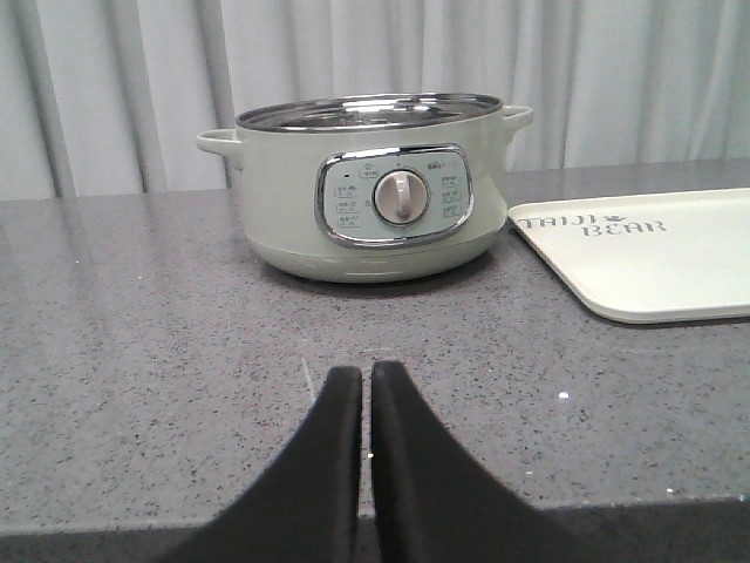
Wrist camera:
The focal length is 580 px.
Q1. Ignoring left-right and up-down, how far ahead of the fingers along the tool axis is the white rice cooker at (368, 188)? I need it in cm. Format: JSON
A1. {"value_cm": 30.9}

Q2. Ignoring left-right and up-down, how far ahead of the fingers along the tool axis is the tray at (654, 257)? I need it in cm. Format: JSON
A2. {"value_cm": 35.3}

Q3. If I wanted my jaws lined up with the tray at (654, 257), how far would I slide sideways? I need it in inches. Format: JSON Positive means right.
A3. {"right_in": 10.0}

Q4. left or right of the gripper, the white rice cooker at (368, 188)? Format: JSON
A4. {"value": "right"}

